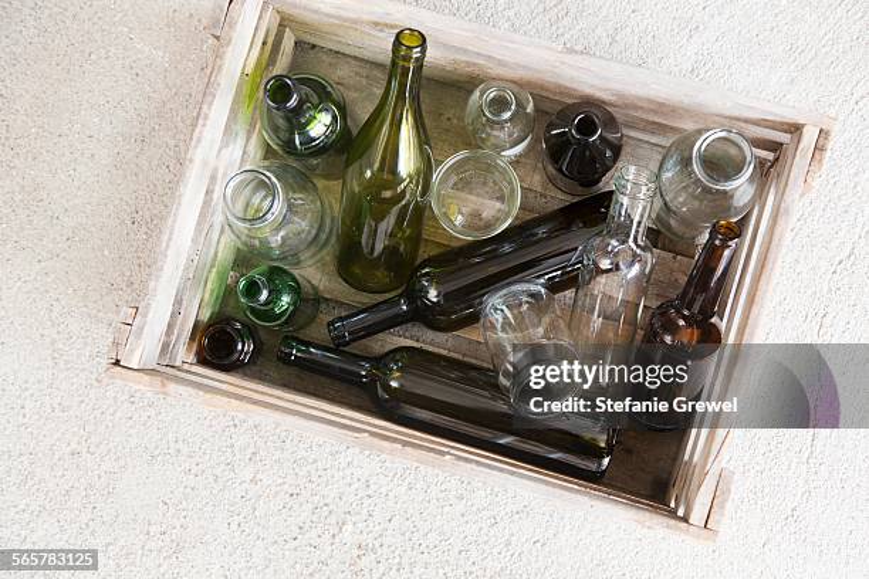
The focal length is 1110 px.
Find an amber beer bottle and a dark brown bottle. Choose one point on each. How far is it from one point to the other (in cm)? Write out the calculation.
Amber beer bottle: at (687, 329), depth ≈ 89.0 cm
Dark brown bottle: at (457, 405), depth ≈ 91.8 cm
Difference in the image plane ≈ 19.5 cm
Depth difference = 91.8 - 89.0 = 2.8 cm
Total distance = √(difference in the image plane² + depth difference²) = √(19.5² + 2.8²) = 19.7 cm
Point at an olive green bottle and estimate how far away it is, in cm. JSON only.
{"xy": [388, 179], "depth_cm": 92.5}
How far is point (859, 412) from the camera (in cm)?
107.0
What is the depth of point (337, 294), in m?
0.979
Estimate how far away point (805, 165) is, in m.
0.861
